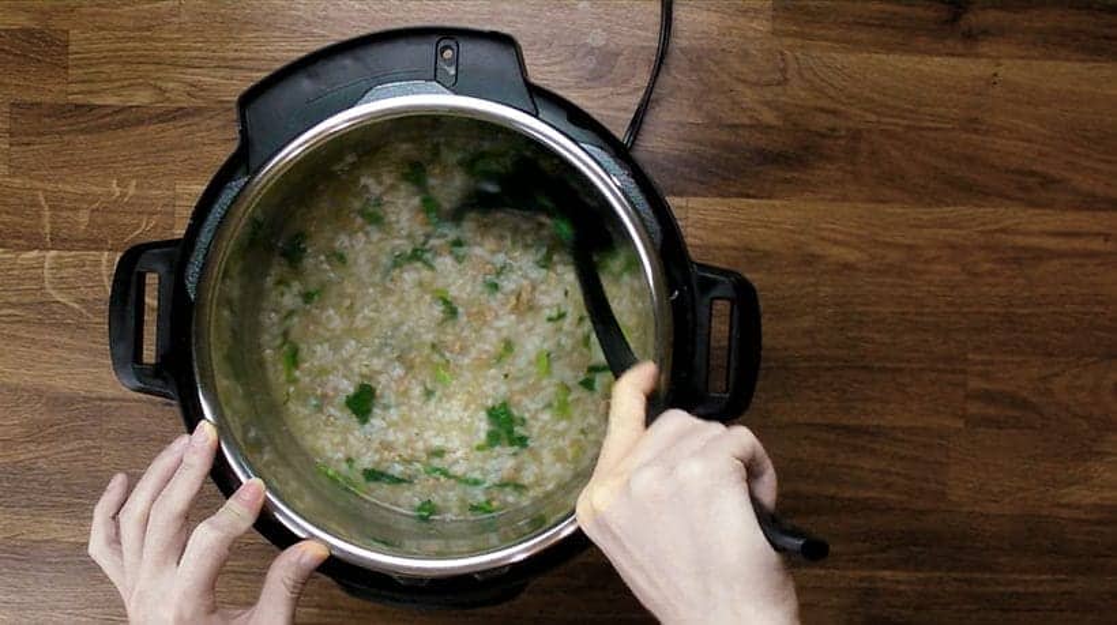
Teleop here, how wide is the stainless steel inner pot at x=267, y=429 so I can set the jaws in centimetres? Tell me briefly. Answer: It measures about 24.0 centimeters.
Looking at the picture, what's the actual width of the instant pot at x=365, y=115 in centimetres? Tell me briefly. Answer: About 31.9 centimeters across.
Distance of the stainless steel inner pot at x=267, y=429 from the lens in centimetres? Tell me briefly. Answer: Roughly 91.9 centimeters from the viewpoint.
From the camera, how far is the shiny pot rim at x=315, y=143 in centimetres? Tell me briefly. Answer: Approximately 83.9 centimeters.
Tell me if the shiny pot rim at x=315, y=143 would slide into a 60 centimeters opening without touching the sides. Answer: Yes
